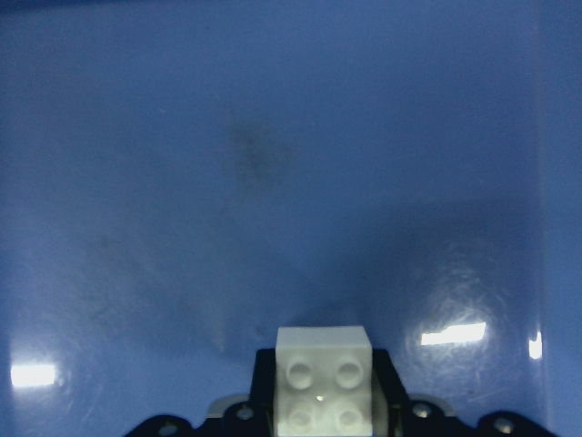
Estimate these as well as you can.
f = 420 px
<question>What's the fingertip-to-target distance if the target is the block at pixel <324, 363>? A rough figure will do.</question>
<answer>2 cm.</answer>
